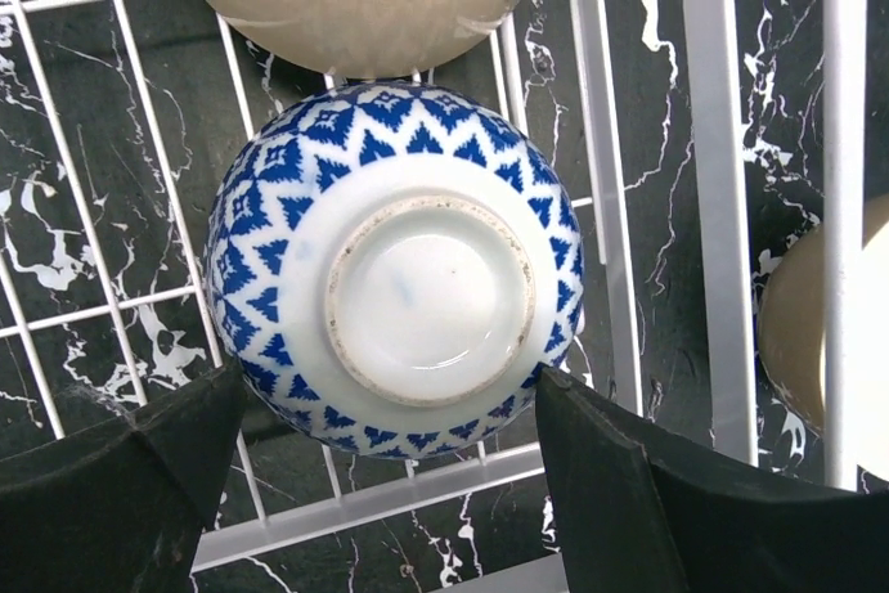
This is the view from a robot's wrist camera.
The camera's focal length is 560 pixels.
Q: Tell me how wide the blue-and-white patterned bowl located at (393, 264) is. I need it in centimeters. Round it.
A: 9 centimeters
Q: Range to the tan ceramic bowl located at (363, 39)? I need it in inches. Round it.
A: 6 inches
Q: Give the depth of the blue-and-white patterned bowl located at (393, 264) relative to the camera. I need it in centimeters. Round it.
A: 12 centimeters
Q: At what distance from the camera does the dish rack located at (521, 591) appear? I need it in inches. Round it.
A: 6 inches
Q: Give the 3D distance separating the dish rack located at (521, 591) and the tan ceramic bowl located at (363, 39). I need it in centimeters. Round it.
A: 15 centimeters
